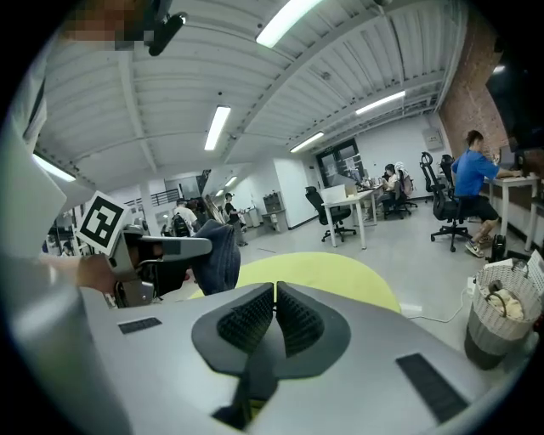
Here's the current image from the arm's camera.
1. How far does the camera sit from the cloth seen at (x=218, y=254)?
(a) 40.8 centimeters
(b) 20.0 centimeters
(b)
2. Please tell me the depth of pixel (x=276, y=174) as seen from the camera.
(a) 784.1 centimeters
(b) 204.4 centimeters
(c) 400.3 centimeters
(c)
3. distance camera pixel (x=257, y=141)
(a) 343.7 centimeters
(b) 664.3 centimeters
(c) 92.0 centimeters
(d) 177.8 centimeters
(a)
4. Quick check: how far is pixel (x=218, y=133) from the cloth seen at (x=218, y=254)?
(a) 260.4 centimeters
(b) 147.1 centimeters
(a)
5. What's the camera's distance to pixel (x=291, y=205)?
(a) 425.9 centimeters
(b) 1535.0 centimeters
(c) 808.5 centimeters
(a)
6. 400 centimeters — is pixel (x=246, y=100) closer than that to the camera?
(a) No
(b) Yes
(b)
